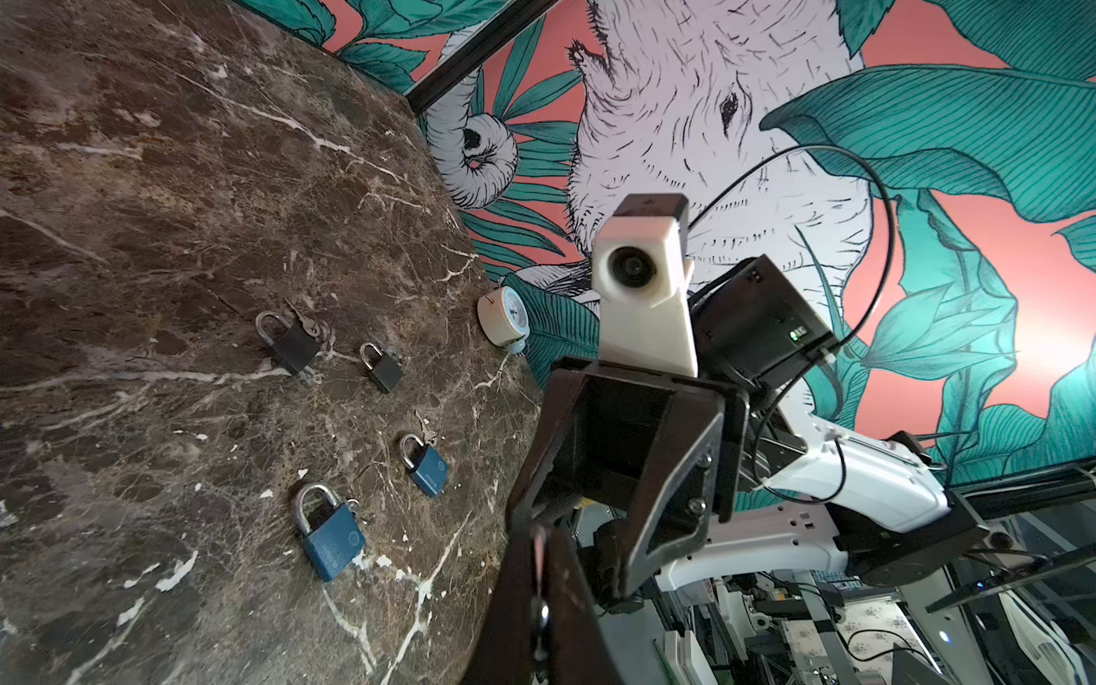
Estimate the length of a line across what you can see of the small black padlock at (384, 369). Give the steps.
True span ≈ 5.1 cm
Edges: (367, 343), (395, 386)
Span in pixels = √((395 - 367)² + (386 - 343)²) = 51 px
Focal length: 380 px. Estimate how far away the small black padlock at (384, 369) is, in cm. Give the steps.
Depth = focal length × true span / span in pixels = 380 × 5.1 / 51 = 38.0 cm
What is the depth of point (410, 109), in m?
0.695
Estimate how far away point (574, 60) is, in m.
0.678
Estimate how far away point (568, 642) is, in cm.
6.1
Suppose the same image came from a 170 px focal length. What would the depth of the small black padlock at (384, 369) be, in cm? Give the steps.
Depth = focal length × true span / span in pixels = 170 × 5.1 / 51 = 17.0 cm
